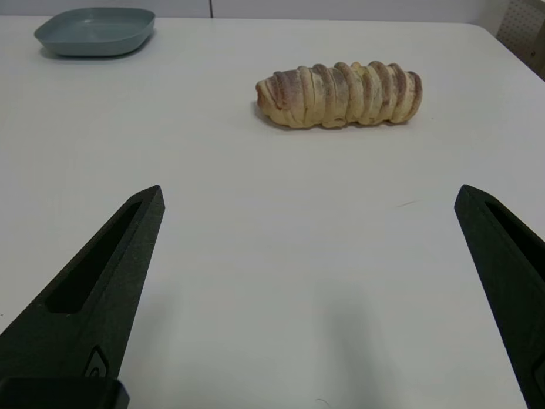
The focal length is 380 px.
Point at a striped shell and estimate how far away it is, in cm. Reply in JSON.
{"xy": [341, 94], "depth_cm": 32.6}
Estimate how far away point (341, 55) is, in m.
0.470
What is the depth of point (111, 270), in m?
0.084
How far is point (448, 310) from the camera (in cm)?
21.1
